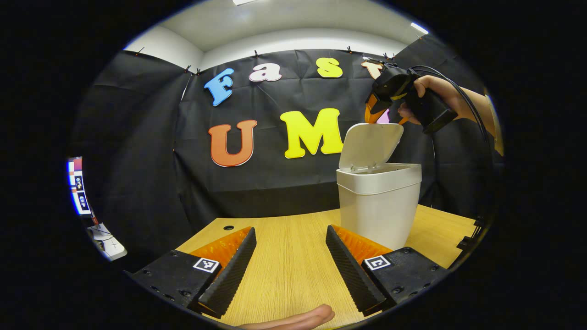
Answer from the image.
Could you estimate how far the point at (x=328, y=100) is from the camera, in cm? Roughly 77.0cm.
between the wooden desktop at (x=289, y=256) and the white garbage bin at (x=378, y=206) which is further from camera The wooden desktop.
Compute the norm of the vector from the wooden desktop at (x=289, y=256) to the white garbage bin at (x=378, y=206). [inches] Roughly 11.4in.
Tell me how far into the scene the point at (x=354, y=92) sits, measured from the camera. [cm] Roughly 75.6cm.
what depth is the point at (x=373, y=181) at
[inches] Roughly 9.6in.
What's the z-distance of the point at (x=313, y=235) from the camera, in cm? Roughly 46.7cm.
